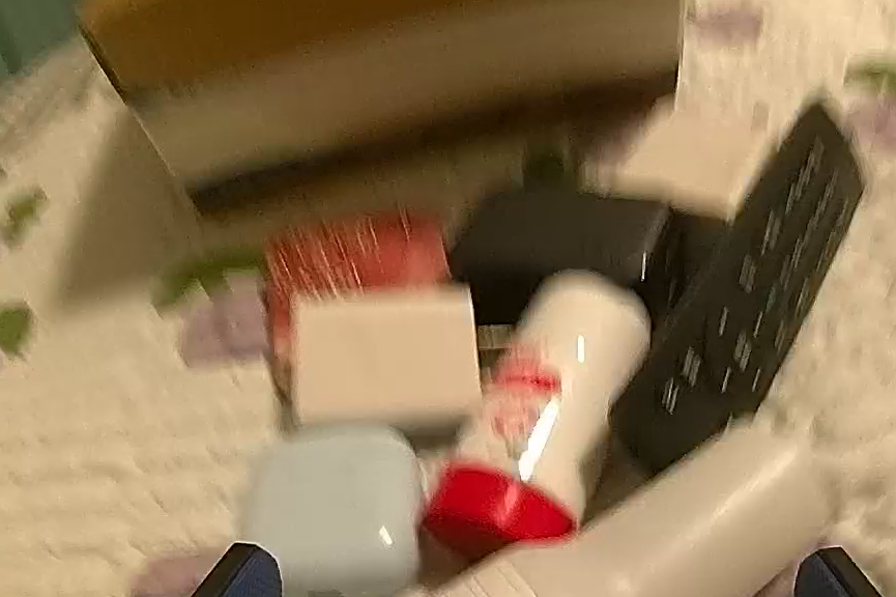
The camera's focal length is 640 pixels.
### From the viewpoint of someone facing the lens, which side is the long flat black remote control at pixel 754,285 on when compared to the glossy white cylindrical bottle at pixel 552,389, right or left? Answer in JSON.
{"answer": "left"}

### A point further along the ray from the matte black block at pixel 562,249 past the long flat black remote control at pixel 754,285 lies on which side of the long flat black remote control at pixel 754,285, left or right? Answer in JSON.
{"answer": "right"}

